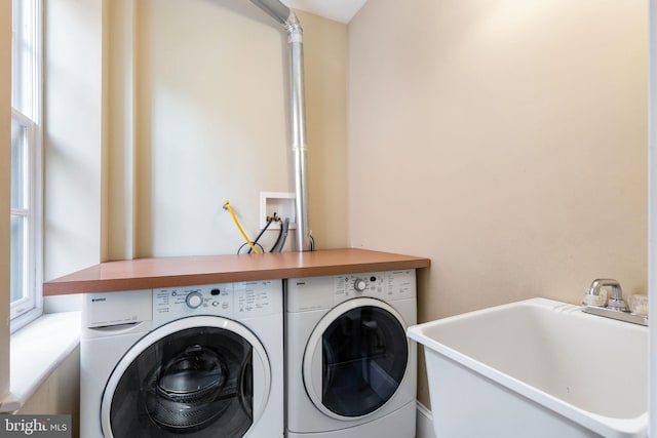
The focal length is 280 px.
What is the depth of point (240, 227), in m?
1.79
